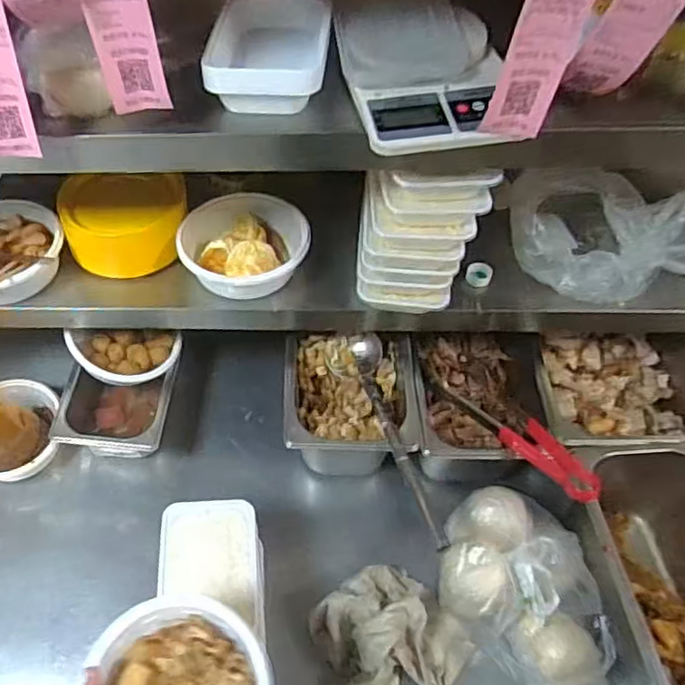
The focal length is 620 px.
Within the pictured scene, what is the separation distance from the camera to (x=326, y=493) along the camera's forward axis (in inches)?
35.84

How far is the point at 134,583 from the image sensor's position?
75.9cm

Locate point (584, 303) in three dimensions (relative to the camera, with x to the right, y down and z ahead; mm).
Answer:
(289, -41, 826)

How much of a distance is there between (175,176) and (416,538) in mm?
592

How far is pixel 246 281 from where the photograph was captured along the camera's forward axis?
0.786 m

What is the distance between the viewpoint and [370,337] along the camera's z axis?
92.2 cm

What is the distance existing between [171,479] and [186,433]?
0.091 m

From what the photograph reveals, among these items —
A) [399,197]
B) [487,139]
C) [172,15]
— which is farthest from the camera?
[172,15]

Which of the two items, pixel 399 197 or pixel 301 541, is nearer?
pixel 399 197

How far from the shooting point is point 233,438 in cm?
95.2

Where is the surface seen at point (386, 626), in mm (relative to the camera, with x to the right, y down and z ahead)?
(48, 341, 723)

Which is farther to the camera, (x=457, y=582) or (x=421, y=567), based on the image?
(x=421, y=567)

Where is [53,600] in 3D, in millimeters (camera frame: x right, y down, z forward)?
(-394, 351, 760)

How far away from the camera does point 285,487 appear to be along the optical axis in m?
0.920

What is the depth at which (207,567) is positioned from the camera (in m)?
0.660

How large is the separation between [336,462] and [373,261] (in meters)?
0.326

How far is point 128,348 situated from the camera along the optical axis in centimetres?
90.2

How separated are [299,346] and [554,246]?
1.178 feet

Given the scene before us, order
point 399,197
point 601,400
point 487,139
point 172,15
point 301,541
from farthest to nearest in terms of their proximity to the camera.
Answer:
point 601,400 → point 301,541 → point 172,15 → point 399,197 → point 487,139

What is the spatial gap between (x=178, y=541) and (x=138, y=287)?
1.179 feet

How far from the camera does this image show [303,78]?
0.612 m

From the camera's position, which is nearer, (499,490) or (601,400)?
(499,490)

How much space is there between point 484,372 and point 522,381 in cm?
5.4
